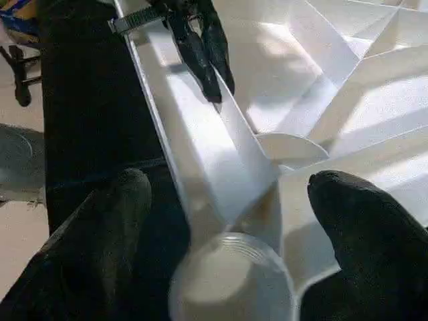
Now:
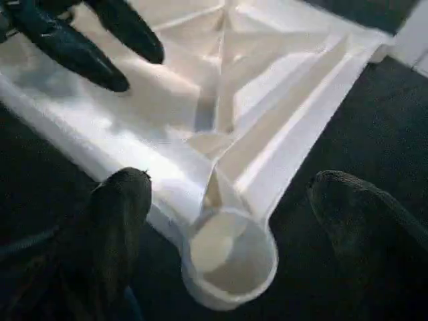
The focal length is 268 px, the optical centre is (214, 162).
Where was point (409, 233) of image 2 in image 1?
on the gripper
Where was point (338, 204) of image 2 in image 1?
on the gripper
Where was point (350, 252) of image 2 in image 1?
on the gripper
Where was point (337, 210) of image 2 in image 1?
on the gripper
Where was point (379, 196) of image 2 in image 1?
on the gripper
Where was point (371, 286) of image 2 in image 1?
on the gripper
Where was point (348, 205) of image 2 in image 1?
on the gripper
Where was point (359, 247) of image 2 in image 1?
on the gripper
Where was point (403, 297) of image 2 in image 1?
on the gripper
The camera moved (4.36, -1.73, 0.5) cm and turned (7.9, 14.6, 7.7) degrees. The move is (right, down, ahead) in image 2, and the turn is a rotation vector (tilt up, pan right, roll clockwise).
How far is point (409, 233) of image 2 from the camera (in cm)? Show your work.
Match in image 1: it moves with the camera, so can't triangulate
Depth ≈ 6.1 cm
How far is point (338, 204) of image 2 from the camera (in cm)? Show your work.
Match in image 1: it moves with the camera, so can't triangulate
Depth ≈ 8.5 cm
